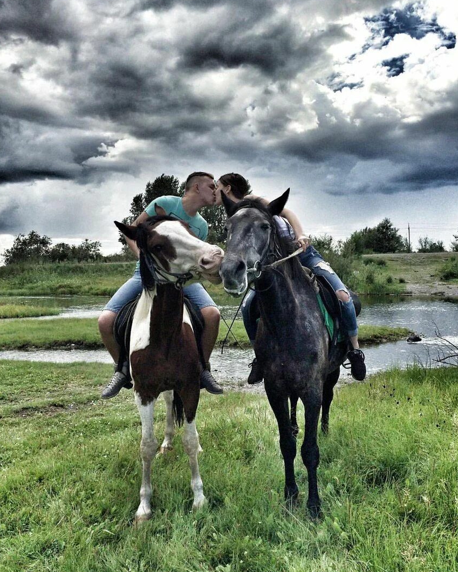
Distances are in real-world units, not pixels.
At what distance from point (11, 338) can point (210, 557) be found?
616 inches

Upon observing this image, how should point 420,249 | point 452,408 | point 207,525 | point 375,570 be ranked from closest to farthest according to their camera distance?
point 375,570
point 207,525
point 452,408
point 420,249

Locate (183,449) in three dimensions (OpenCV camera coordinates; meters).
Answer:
(-0.56, 1.99, 4.88)

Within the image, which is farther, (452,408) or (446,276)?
(446,276)

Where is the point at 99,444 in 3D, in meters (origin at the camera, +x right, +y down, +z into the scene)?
(-1.66, 2.04, 5.15)

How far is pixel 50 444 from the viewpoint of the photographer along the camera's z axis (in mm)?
5578

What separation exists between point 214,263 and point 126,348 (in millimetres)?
1860

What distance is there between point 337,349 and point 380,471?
1.31 meters

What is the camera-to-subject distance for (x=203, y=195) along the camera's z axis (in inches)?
164

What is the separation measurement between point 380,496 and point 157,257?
2792 millimetres

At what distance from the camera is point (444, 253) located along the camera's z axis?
162 feet

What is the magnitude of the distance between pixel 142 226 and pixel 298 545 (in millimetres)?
2736

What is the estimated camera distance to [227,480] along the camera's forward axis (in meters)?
3.97

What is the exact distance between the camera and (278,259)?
344 cm

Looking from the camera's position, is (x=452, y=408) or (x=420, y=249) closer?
(x=452, y=408)

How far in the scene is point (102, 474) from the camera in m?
4.27

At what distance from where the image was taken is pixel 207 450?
4.77 m

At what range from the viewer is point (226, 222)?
3193 millimetres

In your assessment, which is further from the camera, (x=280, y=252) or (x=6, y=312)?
(x=6, y=312)

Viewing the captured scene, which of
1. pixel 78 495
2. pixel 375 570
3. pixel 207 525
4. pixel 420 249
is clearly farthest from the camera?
pixel 420 249

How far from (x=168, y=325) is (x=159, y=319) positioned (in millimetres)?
92

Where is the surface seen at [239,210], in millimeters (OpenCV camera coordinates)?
(88, -617, 3244)

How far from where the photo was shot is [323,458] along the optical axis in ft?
14.7
